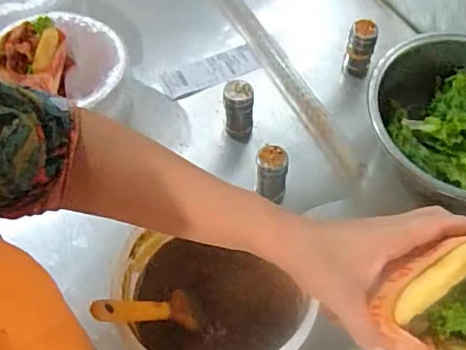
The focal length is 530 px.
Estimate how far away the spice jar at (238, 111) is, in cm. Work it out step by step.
Endpoints: (239, 79), (237, 143)
Actual size ~ 8.9 cm
Size in the image = sqrt((239 - 237)**2 + (143 - 79)**2) = 64 px
Depth = focal length * actual size / size in the image = 530 * 8.9 / 64 = 73.7 cm
